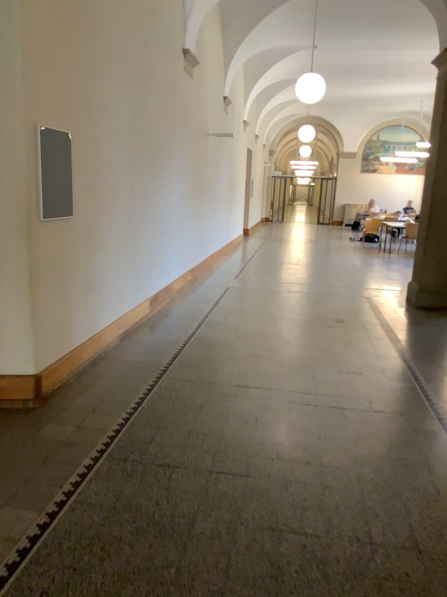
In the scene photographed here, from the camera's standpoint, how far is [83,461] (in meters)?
2.70

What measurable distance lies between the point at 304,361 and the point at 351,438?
1.35 m

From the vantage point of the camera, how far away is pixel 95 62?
387 centimetres

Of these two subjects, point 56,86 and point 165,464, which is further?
point 56,86

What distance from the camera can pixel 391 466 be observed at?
281 cm

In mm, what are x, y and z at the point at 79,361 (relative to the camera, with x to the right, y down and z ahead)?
(-1148, 556, 3951)

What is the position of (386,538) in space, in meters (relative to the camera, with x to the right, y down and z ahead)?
(0.74, 1.11, 2.22)

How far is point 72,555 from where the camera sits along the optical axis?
2.03m

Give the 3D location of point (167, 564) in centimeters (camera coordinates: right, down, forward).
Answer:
(-22, 111, 201)

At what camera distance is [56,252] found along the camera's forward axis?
3488mm

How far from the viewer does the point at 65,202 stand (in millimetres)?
3457

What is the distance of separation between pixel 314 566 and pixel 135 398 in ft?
6.02

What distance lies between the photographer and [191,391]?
12.1 ft

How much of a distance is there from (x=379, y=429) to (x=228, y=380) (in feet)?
4.03

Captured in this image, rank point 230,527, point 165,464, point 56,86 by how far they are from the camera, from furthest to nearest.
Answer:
1. point 56,86
2. point 165,464
3. point 230,527

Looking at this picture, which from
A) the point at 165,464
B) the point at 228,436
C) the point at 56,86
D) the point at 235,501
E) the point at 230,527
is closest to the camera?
the point at 230,527

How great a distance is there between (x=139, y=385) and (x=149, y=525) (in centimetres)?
161

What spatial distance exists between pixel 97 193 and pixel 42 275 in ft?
3.35

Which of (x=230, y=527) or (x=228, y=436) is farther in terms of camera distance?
(x=228, y=436)

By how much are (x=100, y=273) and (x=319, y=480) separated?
8.35 feet

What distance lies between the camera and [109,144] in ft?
13.9

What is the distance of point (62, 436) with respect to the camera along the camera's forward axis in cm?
297
